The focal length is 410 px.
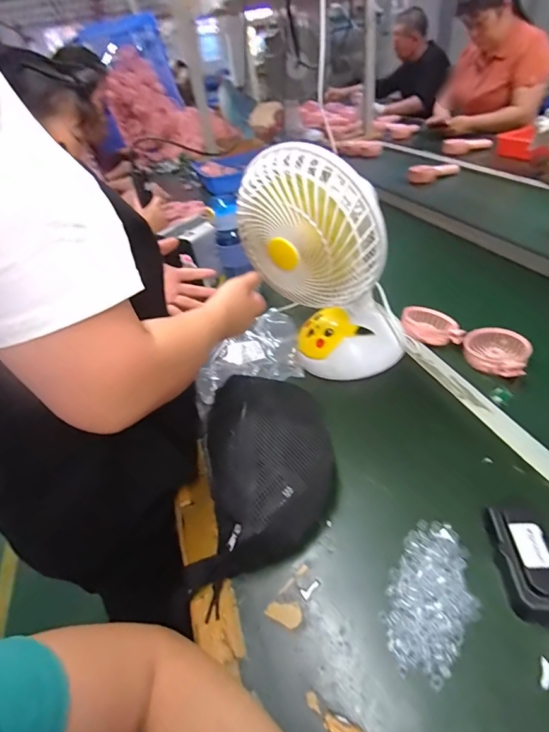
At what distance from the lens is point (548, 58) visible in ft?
5.181

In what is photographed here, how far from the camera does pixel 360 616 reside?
0.384 meters

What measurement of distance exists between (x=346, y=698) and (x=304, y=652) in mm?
46

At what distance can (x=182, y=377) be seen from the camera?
0.385 meters

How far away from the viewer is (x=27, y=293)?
0.268 m

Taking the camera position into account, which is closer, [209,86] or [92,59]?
[92,59]

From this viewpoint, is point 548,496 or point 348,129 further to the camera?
point 348,129

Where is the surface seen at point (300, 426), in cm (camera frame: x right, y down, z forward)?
(3.2, 7.6, 51.3)

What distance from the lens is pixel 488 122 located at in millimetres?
1672

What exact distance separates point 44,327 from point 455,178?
1451 millimetres

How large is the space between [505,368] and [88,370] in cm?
56.2

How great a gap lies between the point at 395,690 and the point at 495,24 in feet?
7.090

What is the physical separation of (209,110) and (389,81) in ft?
3.639

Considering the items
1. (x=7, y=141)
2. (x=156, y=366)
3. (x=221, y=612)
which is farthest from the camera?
(x=221, y=612)

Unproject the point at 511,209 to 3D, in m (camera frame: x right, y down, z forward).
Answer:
(0.707, -0.466, 1.233)

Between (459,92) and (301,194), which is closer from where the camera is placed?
(301,194)

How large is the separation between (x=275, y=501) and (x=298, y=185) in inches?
13.62

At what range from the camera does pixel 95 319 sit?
0.972 ft

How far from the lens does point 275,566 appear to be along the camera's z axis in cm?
43.2

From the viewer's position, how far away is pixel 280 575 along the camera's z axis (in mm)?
424

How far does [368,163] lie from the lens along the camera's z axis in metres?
1.755

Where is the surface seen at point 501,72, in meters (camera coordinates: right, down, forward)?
(0.939, -1.210, 1.707)

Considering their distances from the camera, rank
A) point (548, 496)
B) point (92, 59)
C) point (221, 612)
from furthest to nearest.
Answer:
point (92, 59), point (548, 496), point (221, 612)
